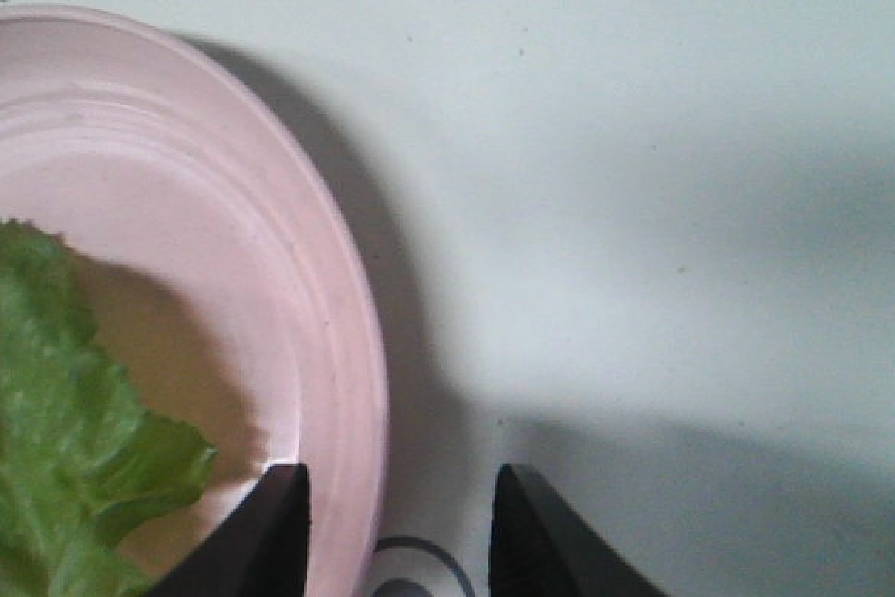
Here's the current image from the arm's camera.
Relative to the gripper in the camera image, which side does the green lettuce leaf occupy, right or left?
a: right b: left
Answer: b
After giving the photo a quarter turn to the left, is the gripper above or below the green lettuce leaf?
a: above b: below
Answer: a
